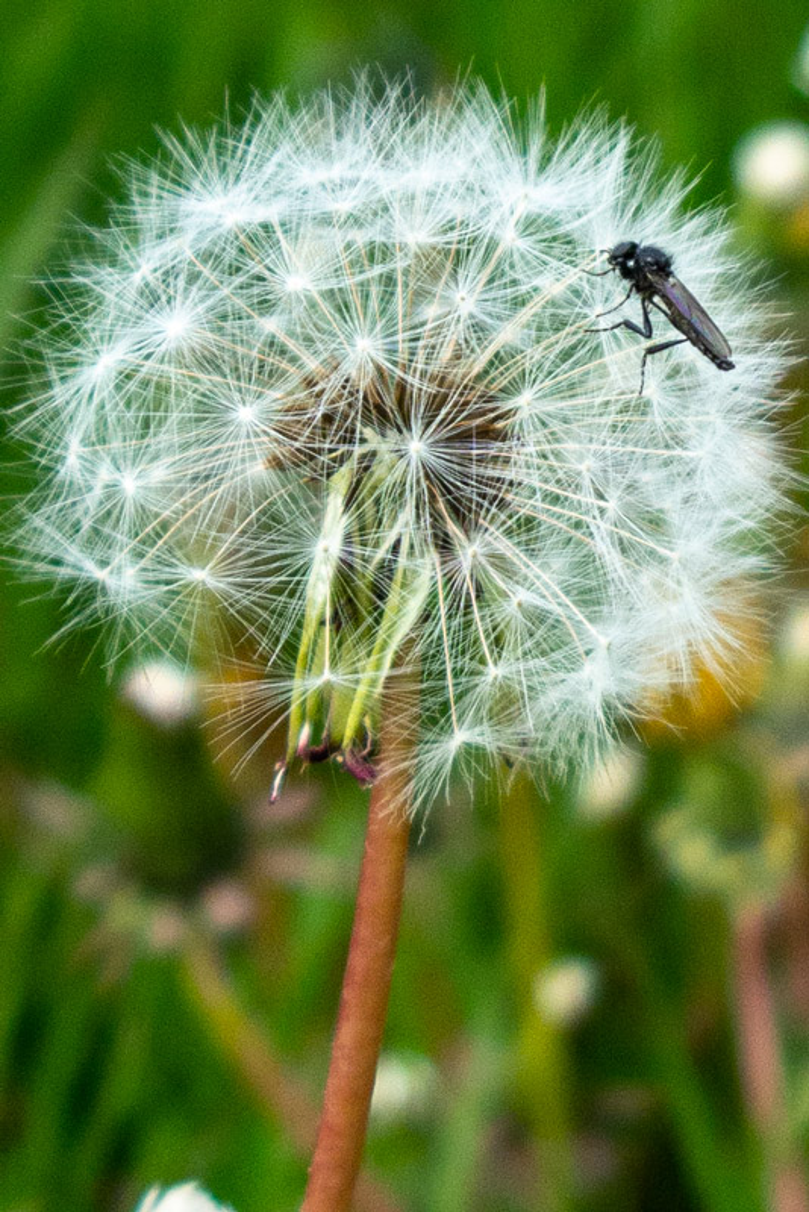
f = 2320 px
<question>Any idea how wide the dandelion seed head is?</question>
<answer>~4.2cm</answer>
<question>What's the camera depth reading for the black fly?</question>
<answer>~12.4cm</answer>
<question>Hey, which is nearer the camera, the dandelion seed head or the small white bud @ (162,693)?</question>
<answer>The dandelion seed head</answer>
